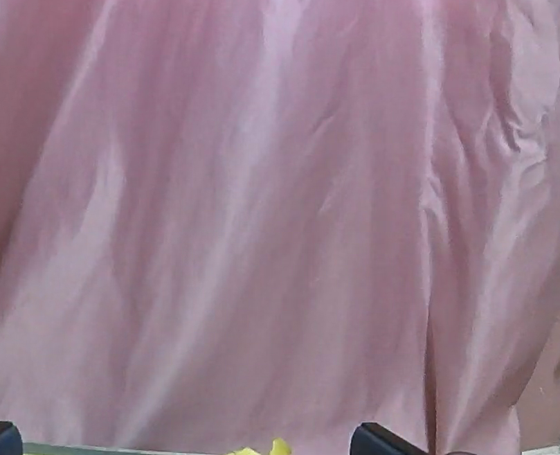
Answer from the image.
| depth at pixel [286, 205] | 49.3 cm |
| depth at pixel [293, 83] | 48.3 cm |
| depth at pixel [91, 248] | 49.4 cm |
| depth at pixel [358, 122] | 52.8 cm |
| depth at pixel [453, 161] | 61.4 cm |
| depth at pixel [558, 140] | 55.2 cm |
